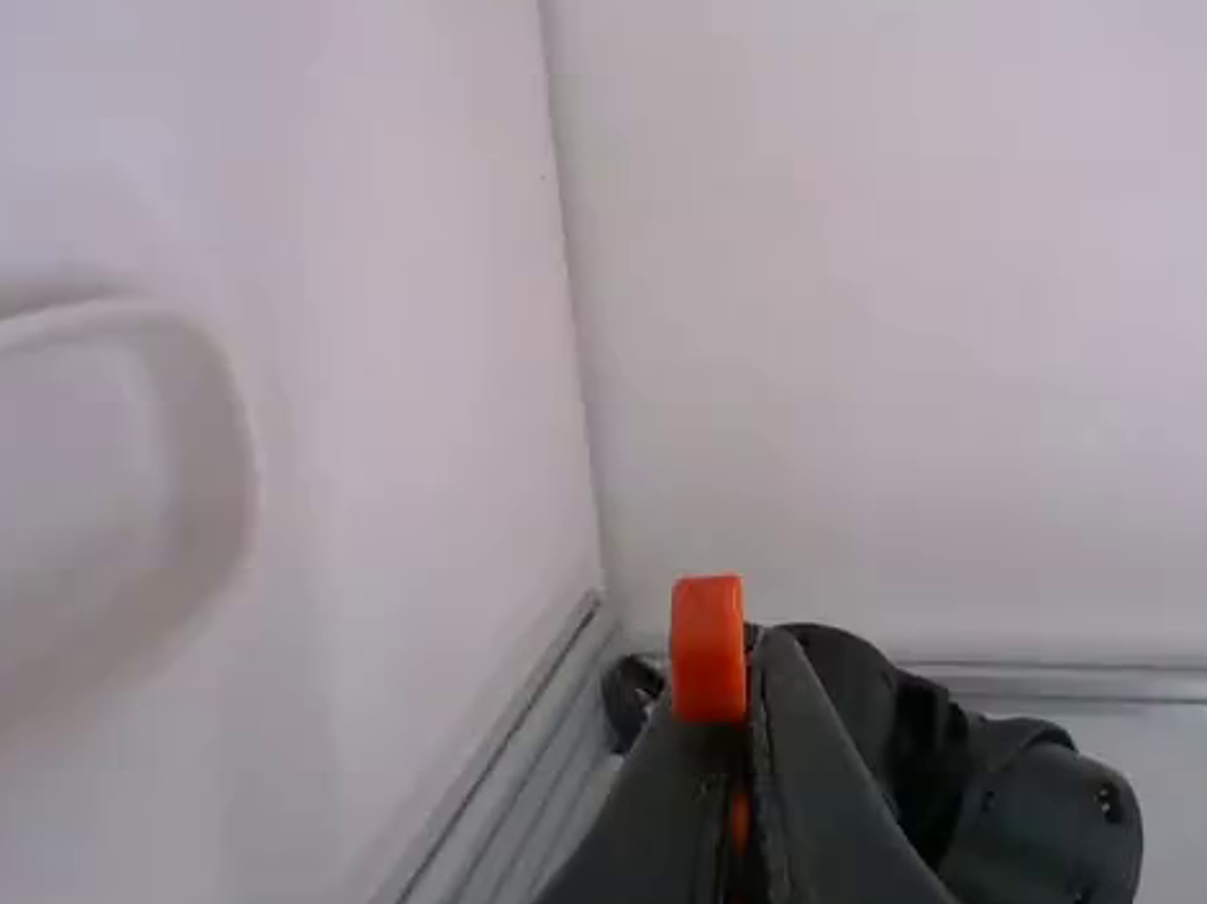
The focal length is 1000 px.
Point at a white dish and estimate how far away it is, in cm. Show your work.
Location: (73, 444)
Opposite edges: (73, 306), (73, 715)
Size in the image = 715 - 306 = 409 px
True size ≈ 15.1 cm
Distance = focal length × true size / size in the image = 1000 × 15.1 / 409 = 36.9 cm
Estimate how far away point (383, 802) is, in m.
0.62
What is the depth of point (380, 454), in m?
0.64
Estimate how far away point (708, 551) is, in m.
1.02
